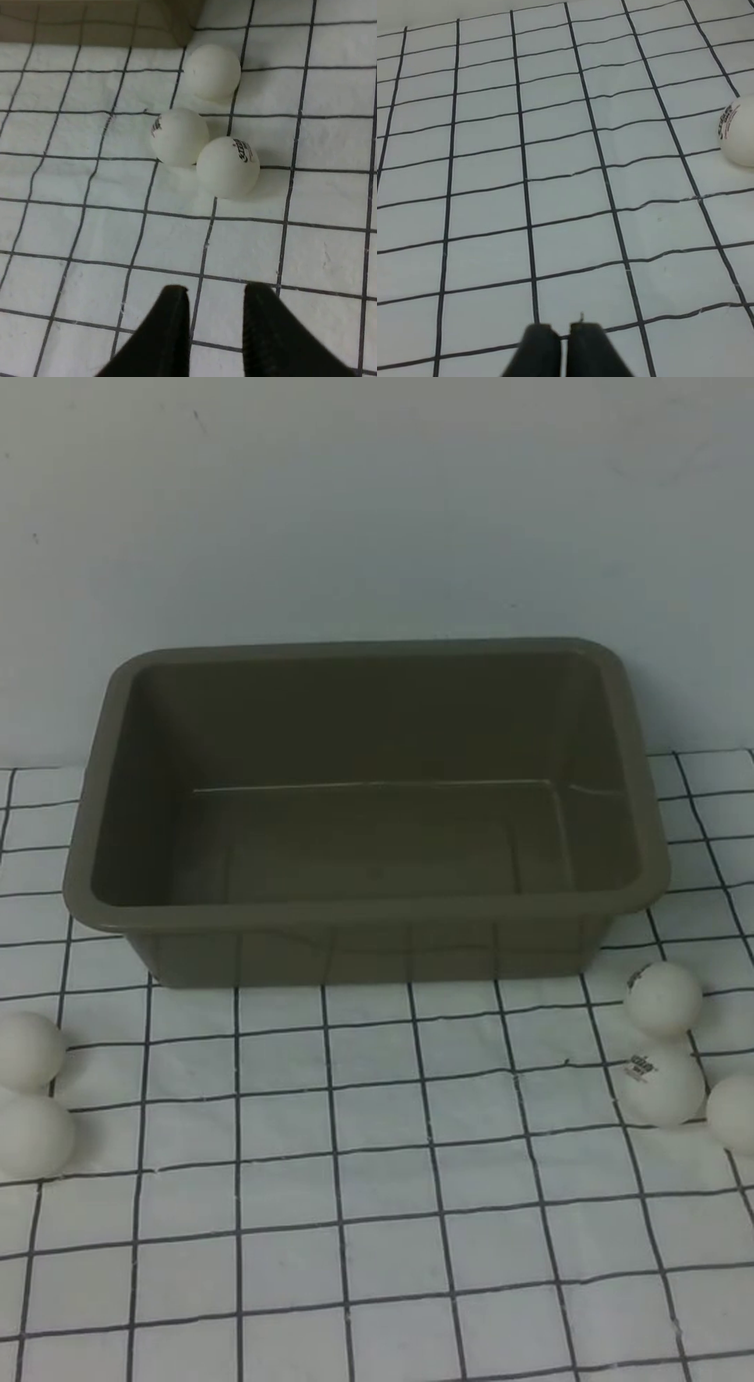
Operator: Checking: how far is the point at (517, 35) from my camera right now? No need to be exact. Spell it out.
Robot: Twenty-one inches.
Operator: Checking: how far is the point at (742, 241) from my camera right now? No need to be exact. Spell it out.
Robot: Thirteen inches.
Operator: Checking: how far is the point at (400, 284) from my camera right now? No need to be exact. Spell it out.
Robot: Thirteen inches.
Operator: Checking: how far is the point at (390, 345) from my camera right now? No need to be exact. Spell it out.
Robot: Twelve inches.
